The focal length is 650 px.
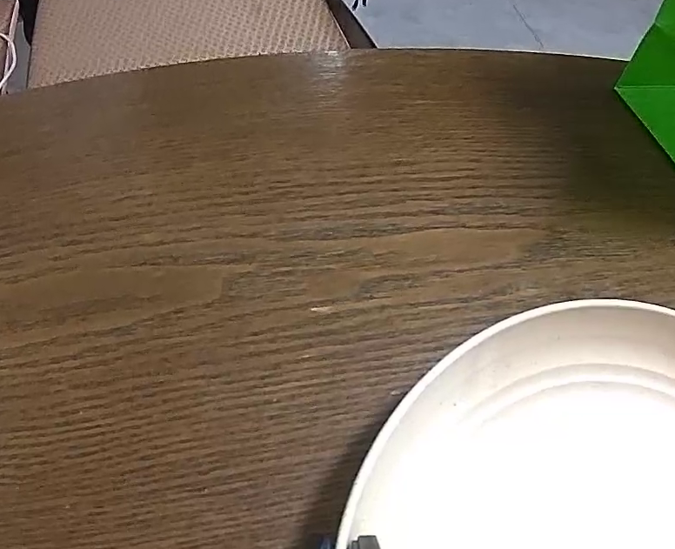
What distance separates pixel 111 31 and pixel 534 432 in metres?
0.693

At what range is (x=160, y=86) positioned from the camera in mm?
279

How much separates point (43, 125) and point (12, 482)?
158 mm

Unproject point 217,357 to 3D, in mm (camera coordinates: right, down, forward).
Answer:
(-39, 26, 208)

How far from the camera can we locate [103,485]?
7.13 inches

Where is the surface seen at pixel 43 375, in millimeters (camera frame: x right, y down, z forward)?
(-97, 30, 199)

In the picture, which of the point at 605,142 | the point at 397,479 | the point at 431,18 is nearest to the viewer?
the point at 397,479

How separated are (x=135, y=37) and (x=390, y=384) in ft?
2.071

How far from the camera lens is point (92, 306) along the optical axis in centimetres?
21.5

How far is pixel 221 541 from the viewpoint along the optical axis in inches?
6.91

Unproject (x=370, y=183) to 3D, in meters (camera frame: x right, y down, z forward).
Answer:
(0.013, -0.036, 0.256)

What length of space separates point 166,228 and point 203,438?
0.272 feet

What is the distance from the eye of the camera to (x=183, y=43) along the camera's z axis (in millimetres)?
696

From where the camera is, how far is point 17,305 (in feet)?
0.697

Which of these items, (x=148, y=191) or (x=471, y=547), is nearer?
(x=471, y=547)

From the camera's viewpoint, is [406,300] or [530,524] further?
[406,300]

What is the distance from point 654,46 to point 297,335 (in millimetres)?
224

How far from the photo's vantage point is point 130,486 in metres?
0.181

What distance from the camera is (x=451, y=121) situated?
0.282 m

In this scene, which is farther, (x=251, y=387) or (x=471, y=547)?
(x=251, y=387)

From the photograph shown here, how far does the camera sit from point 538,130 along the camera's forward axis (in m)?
0.286

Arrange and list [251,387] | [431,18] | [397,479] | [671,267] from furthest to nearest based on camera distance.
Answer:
[431,18] > [671,267] > [251,387] > [397,479]

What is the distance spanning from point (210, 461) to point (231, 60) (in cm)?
18.9
